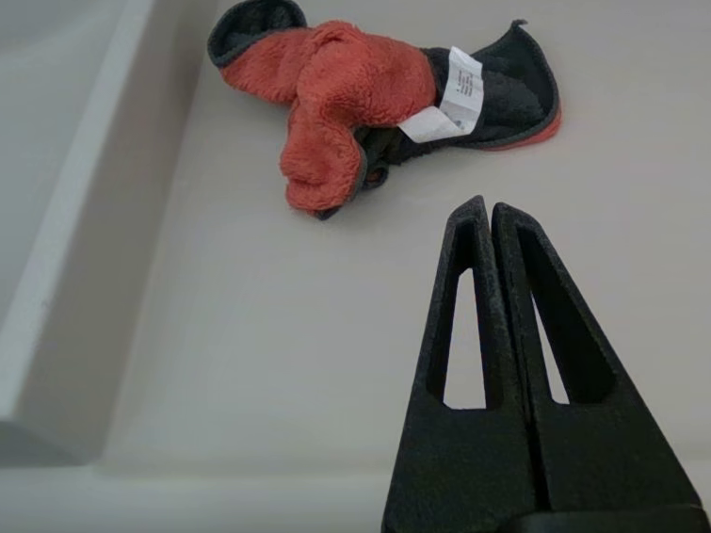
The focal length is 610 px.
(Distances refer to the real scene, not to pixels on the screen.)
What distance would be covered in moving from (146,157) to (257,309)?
9.6 centimetres

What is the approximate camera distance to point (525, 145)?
314mm

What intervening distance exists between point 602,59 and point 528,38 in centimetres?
4.6

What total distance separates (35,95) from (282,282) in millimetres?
260

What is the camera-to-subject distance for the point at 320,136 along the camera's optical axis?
27.9cm

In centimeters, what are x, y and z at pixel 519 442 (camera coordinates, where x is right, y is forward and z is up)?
(2.1, 7.7, -2.3)

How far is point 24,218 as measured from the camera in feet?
1.272

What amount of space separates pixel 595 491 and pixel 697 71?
0.332 metres

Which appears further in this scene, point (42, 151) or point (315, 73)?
point (42, 151)

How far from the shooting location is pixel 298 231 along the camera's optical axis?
0.313 meters

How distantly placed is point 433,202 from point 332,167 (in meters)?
0.057

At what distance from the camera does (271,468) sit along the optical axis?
26.0cm

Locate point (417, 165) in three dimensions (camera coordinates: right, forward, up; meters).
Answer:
(0.033, 0.320, 0.054)

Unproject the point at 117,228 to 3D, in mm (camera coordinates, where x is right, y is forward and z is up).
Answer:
(-106, 293, 18)

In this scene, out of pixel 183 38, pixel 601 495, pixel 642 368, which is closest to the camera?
pixel 601 495

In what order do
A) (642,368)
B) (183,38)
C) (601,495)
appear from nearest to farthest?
(601,495), (642,368), (183,38)

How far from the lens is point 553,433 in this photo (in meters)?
0.076

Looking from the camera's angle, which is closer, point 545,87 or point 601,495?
point 601,495

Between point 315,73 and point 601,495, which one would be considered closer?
point 601,495

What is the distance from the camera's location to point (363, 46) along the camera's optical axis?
27.9 cm

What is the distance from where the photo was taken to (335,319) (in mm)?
287

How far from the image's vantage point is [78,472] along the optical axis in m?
0.271
